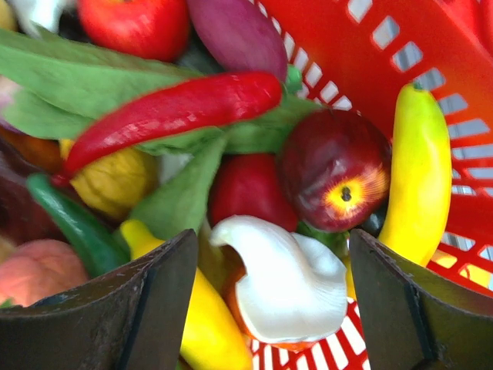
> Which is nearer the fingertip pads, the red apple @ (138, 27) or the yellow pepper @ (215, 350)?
The yellow pepper, it's closer.
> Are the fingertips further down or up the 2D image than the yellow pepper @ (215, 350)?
The fingertips are further up in the 2D image.
